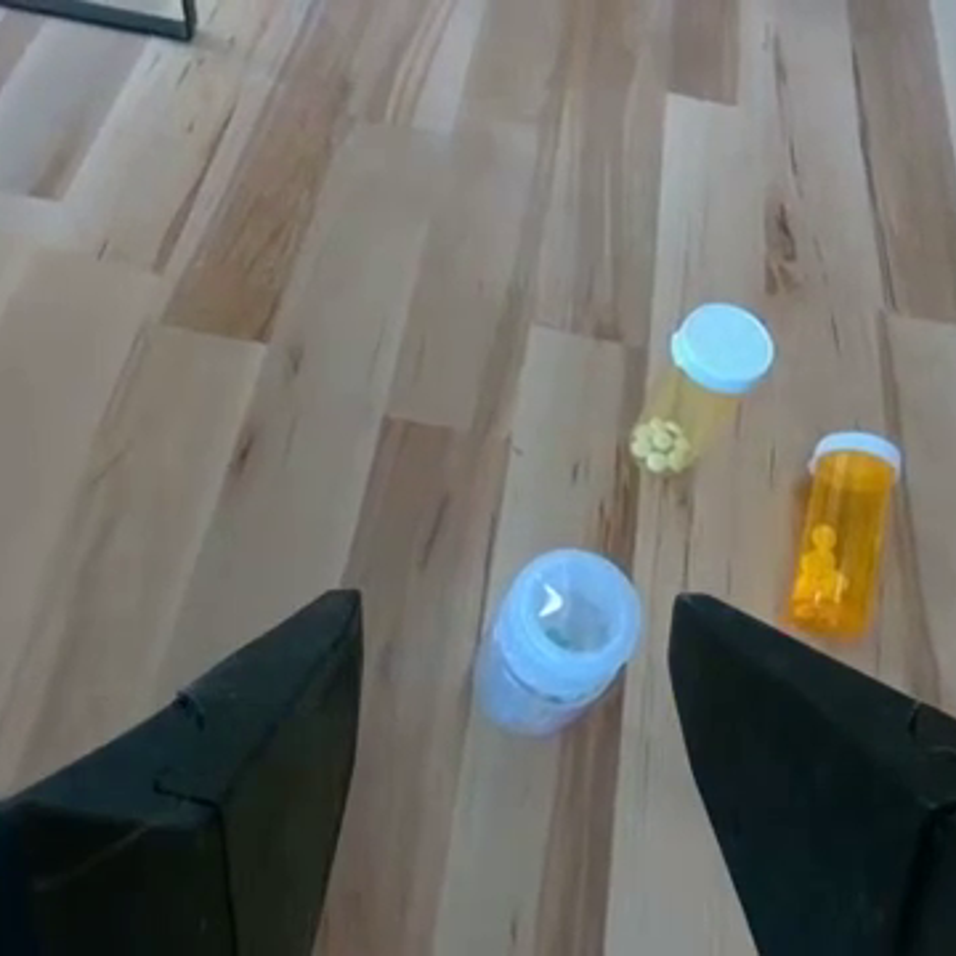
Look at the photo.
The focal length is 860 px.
Looking at this photo directly, which side of the picture is the yellowish bottle seen at (699,386) on, right or left? Right
If the yellowish bottle seen at (699,386) were pushed to the right in the image, would it end up nearer the photo's centre? No
Cropping slivers off the image's lower edge, which object is lost sooner, the bluish bottle seen at (558,638) or the yellowish bottle seen at (699,386)? The bluish bottle
